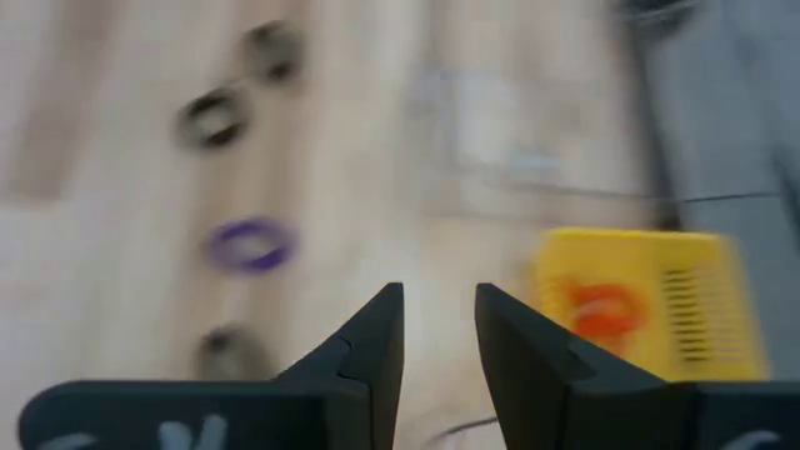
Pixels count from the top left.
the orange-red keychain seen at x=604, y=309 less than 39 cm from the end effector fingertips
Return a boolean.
true

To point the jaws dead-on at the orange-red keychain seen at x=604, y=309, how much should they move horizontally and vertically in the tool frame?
right: 15.1 cm, down: 12.0 cm

